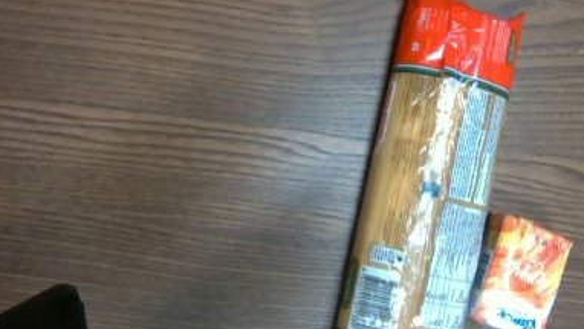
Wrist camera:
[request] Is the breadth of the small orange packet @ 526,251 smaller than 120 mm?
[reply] Yes
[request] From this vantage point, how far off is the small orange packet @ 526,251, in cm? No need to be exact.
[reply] Approximately 33 cm
